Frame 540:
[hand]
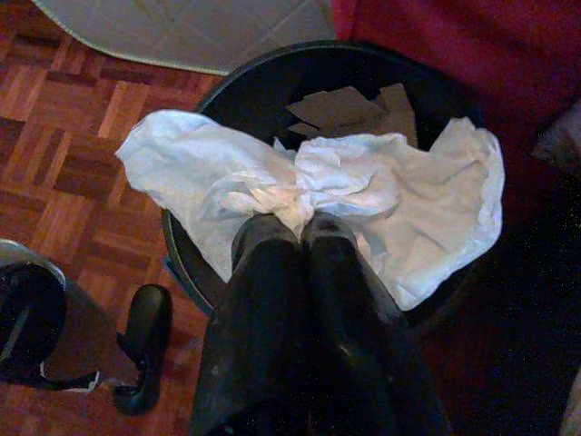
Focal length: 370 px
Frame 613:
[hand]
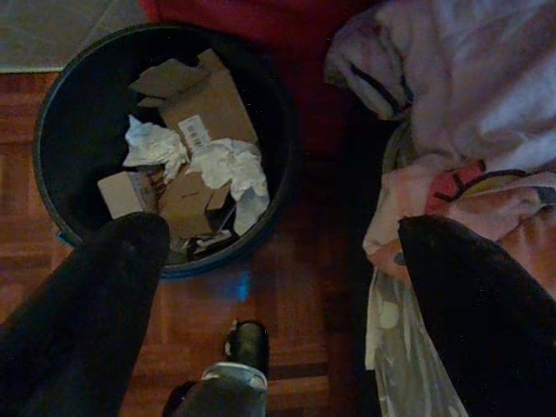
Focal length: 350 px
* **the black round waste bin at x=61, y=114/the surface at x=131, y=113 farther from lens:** The surface at x=131, y=113.
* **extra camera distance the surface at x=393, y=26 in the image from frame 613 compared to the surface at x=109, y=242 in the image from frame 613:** 24 cm.
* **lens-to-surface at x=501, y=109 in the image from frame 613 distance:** 24 cm.
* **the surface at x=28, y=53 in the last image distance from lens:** 66 cm.
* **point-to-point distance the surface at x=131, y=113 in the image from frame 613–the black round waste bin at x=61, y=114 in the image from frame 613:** 11 cm.
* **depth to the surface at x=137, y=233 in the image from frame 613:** 8 cm.
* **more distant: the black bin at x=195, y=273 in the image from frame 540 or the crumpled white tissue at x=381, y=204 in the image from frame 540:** The black bin.
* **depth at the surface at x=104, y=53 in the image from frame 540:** 74 cm.
